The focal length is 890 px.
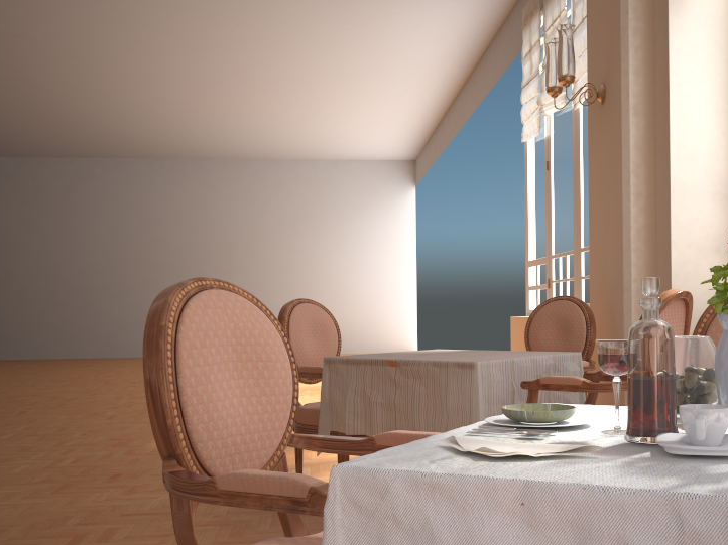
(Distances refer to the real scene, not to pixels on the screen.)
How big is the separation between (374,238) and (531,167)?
10.5 metres

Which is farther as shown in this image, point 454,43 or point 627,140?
point 454,43

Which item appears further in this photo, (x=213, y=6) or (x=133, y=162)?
(x=133, y=162)

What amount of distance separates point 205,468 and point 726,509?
975 mm

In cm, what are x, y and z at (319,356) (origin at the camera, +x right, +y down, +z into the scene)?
(-21, 40, 432)

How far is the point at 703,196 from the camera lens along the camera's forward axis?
4013 millimetres

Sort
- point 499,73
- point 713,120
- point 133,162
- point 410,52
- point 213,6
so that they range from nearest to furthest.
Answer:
point 713,120 < point 213,6 < point 499,73 < point 410,52 < point 133,162

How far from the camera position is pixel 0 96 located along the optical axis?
43.5ft

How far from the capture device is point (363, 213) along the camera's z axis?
1860 centimetres

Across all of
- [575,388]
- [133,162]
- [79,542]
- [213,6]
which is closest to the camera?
[575,388]

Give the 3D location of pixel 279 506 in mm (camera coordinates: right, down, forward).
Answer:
(-123, 341, 1300)

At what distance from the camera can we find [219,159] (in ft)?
60.7

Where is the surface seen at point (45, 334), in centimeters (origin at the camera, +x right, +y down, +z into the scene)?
(-629, 125, 1817)

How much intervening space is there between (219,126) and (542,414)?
1448 centimetres

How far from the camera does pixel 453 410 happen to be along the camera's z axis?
10.6 feet

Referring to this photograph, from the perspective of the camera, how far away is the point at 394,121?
14894 millimetres

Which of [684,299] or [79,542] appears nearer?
[684,299]

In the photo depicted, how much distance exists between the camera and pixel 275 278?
60.5ft

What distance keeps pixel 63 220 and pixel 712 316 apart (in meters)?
17.6

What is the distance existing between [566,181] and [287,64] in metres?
5.54

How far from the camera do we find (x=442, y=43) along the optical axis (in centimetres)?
1061

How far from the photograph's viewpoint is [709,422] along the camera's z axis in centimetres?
106

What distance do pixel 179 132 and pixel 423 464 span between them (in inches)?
604
